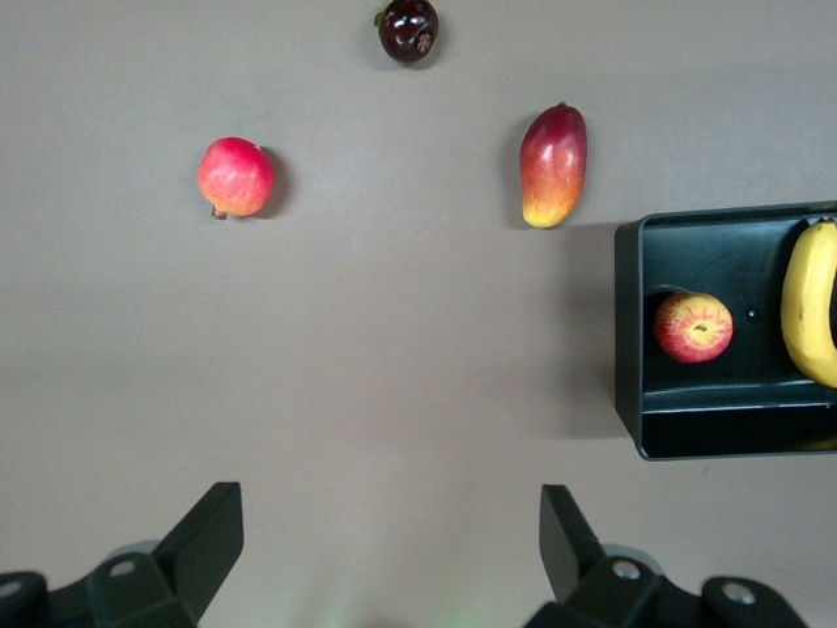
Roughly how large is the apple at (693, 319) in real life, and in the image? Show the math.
Actual span ≈ 7.2 cm
Edges: (693, 292), (693, 363)
Span in the image = 363 - 292 = 71 px
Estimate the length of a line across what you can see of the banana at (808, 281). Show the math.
Actual span ≈ 16.3 cm
Edges: (808, 226), (808, 377)
Span in the image = 377 - 226 = 151 px
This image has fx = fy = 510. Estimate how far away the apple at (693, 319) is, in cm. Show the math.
Distance = focal length * actual span / span in the image = 510 * 7.2 / 71 = 51.7 cm
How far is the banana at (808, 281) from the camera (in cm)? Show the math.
Distance = focal length * actual span / span in the image = 510 * 16.3 / 151 = 55.1 cm
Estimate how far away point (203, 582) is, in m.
0.125
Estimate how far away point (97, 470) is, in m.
0.657
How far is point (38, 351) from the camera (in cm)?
63.1
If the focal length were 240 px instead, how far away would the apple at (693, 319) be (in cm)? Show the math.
Distance = focal length * actual span / span in the image = 240 * 7.2 / 71 = 24.3 cm
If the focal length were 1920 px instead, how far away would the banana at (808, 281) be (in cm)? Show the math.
Distance = focal length * actual span / span in the image = 1920 * 16.3 / 151 = 207.3 cm
